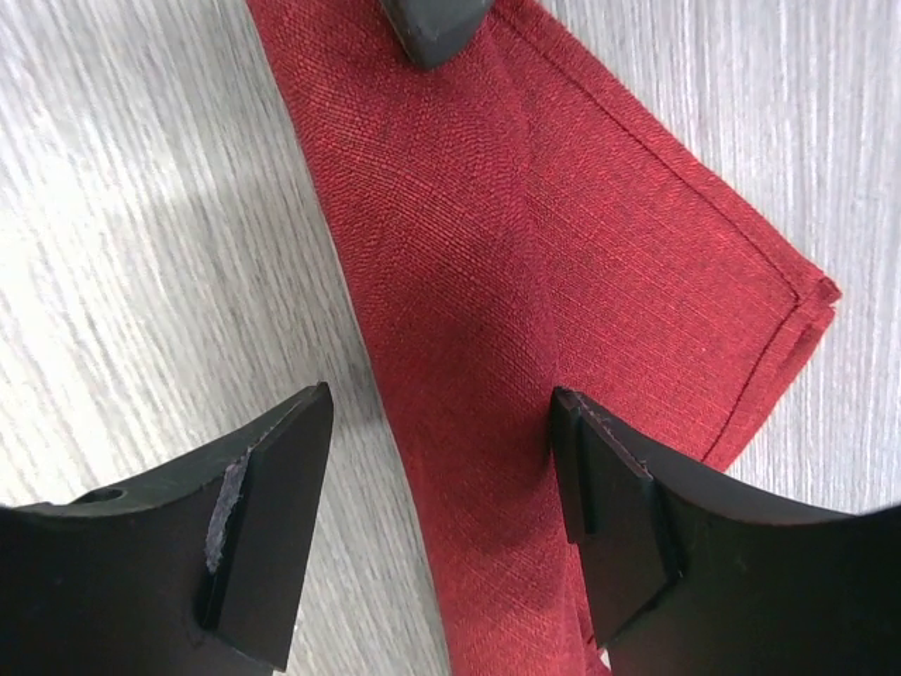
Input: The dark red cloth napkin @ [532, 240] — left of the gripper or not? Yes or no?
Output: no
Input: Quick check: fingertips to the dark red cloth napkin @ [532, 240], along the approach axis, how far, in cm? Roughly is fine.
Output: 3 cm
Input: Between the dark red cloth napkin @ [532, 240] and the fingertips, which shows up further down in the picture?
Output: the fingertips
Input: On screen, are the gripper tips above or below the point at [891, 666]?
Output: above
